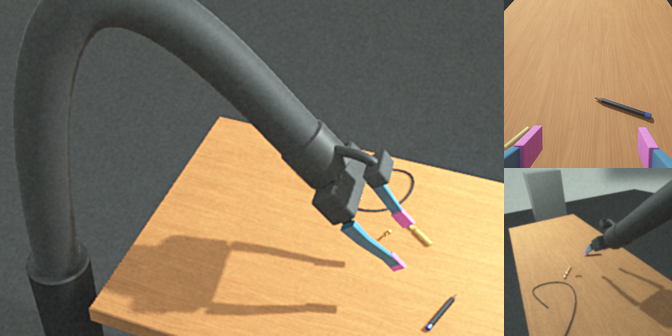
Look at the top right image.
1. Quick one: is the pencil located at (625, 108) leftward of the tool tip?
no
2. Move the jaws to point at the drill bit located at (510, 143): how far each way?
left 10.9 cm and down 4.3 cm
3. Teleop check — nudging the hand 13 cm forward, would it still be short of the drill bit located at (510, 143)?
no
4. if the hand moves 6 cm straight ahead, does it still fall short of the pencil located at (625, 108)
yes
